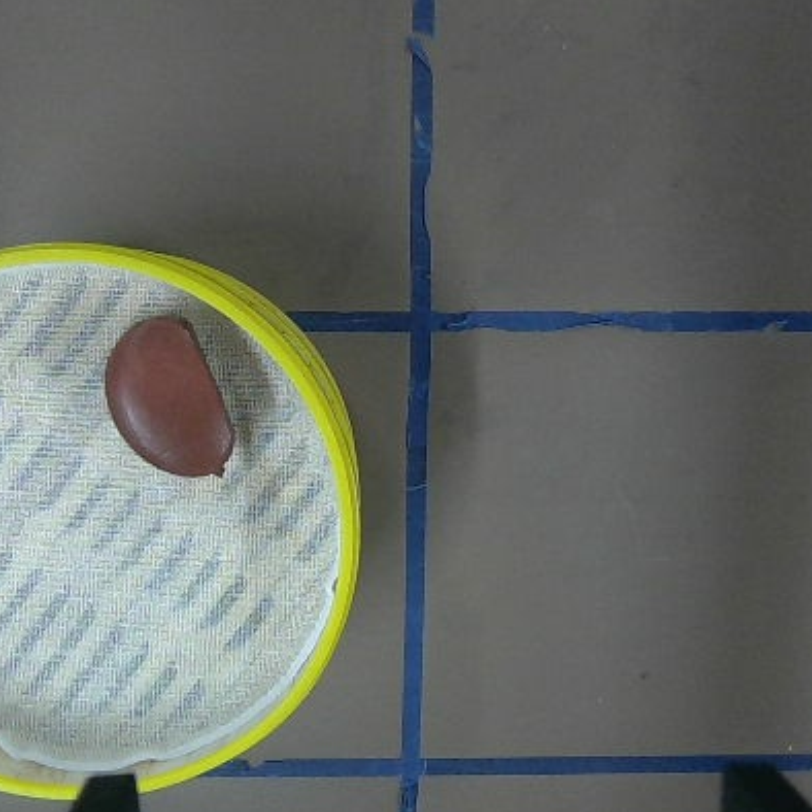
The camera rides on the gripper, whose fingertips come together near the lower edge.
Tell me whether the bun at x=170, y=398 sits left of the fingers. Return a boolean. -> true
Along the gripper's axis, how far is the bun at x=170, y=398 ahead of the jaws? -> 21 cm
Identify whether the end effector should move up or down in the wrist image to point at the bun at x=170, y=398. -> up
